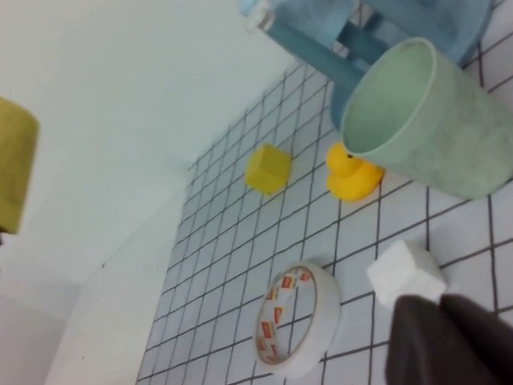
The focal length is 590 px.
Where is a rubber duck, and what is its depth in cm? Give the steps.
Position in the image: (352, 177)
Edge pixels: (325, 161), (372, 190)
Span in pixels = sqrt((372 - 325)^2 + (190 - 161)^2) = 55 px
Real span: about 4.1 cm
Distance = focal length * real span / span in pixels = 590 * 4.1 / 55 = 44.0 cm
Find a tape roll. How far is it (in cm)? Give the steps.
Position in the image: (303, 275)
Edge pixels: (279, 375), (315, 265)
Span in pixels = sqrt((315 - 279)^2 + (375 - 265)^2) = 116 px
Real span: about 8.2 cm
Distance = focal length * real span / span in pixels = 590 * 8.2 / 116 = 41.7 cm
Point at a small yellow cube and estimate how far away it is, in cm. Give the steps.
Position in the image: (268, 168)
Edge pixels: (257, 190), (278, 149)
Span in pixels = sqrt((278 - 257)^2 + (190 - 149)^2) = 46 px
Real span: about 4.5 cm
Distance = focal length * real span / span in pixels = 590 * 4.5 / 46 = 57.7 cm
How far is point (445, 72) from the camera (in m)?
0.301
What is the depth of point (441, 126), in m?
0.302
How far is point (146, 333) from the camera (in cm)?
85.2
